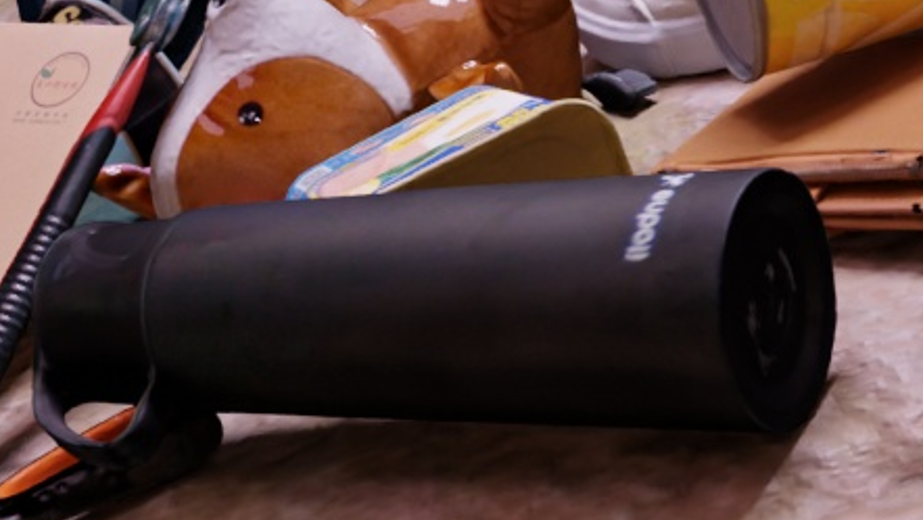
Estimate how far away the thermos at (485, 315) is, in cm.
54.4
